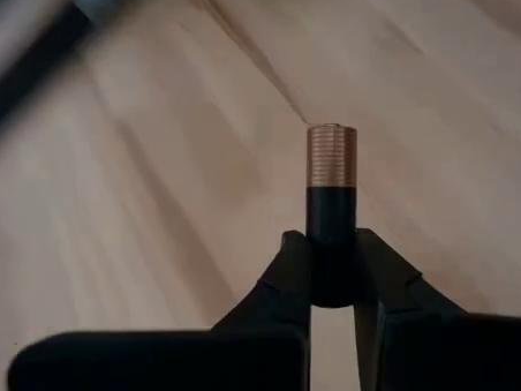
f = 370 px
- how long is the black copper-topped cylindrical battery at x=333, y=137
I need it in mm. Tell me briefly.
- About 48 millimetres.
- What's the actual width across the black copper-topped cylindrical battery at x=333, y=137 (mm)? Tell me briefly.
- About 13 millimetres, judging by the image.
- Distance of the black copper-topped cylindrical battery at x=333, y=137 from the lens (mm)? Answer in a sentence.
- That's 101 millimetres.
